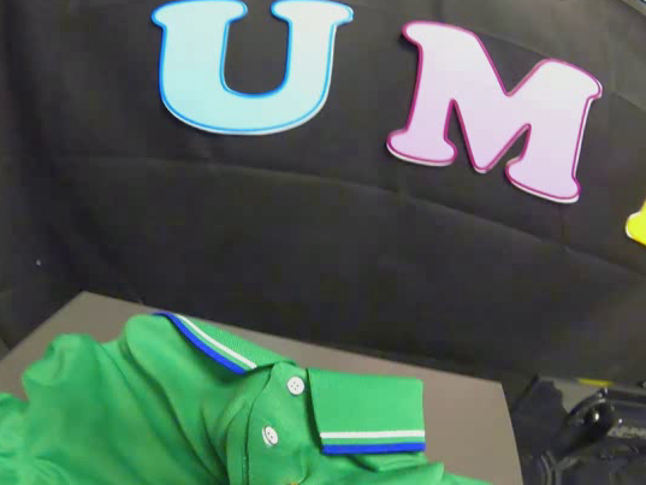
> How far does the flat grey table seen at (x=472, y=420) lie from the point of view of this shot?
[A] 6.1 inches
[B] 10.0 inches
B
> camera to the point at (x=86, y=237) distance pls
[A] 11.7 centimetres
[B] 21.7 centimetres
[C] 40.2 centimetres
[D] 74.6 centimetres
D
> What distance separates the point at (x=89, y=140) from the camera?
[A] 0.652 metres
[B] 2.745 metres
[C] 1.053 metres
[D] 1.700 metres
A
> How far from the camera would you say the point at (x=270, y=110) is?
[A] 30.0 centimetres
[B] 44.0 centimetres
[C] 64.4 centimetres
C
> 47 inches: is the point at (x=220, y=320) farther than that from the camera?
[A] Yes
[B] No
B
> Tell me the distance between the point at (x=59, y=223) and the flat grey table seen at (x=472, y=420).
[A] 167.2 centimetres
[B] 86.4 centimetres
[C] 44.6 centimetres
B
